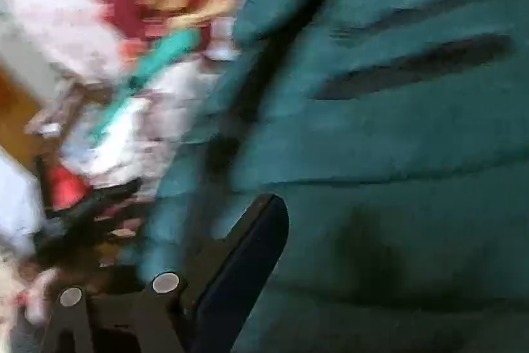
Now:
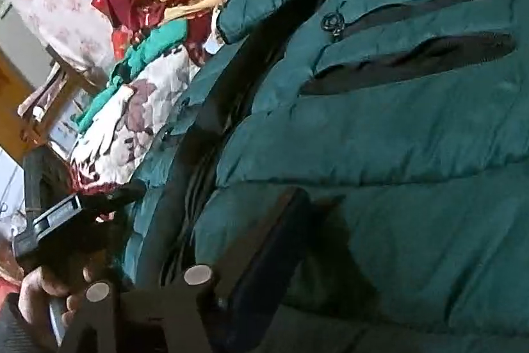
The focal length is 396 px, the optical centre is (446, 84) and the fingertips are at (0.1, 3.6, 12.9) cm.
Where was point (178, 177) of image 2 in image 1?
[201, 184]
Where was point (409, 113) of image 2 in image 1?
[418, 114]
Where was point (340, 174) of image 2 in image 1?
[356, 174]
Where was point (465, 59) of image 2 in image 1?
[468, 61]
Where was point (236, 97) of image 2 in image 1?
[252, 104]
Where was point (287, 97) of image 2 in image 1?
[303, 102]
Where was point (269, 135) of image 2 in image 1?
[288, 140]
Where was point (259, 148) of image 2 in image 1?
[279, 152]
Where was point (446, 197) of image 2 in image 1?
[454, 191]
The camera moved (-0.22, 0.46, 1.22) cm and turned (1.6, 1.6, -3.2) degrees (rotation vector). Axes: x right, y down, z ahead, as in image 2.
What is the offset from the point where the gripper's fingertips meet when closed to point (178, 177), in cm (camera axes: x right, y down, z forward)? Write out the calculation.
Match in image 1: (201, 184)
Lens distortion: too large to triangulate
Depth by eye ≈ 20.1 cm
Right of the camera ≈ -16.8 cm
Down from the camera ≈ 5.8 cm
From the fingertips = (right, down, depth) − fingertips = (-16.8, 5.8, 20.1) − (0.1, 3.6, 12.9) = (-16.9, 2.2, 7.2) cm
Between the fingers? no
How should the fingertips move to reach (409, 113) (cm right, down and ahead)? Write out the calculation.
Match in image 1: (418, 114)
Lens distortion: small
With the camera's turn undone = (418, 114) rotated by (-1.6, -1.6, 3.2) degrees = (405, 123)
Parallax in y = 123 − 113 = 10 px
Pixels from centre = 123 − 84 = 39 px
Depth = (focal length × move down − pixels from centre × move ahead) / parallax = (396 × 0.46 − 39 × 1.22) / 10 = (182.16 − 47.58) / 10 = 134.58 / 10 = 13.5 cm
Right of the camera = (x − centre x) × depth / focal length = (409 − 446) × 13.5 / 396 = -1.3 cm
Down from the camera = (y − centre y) × depth / focal length = (113 − 84) × 13.5 / 396 = 1.0 cm
From the fingertips = (right, down, depth) − fingertips = (-1.3, 1.0, 13.5) − (0.1, 3.6, 12.9) = (-1.4, -2.6, 0.6) cm
Between the fingers? no
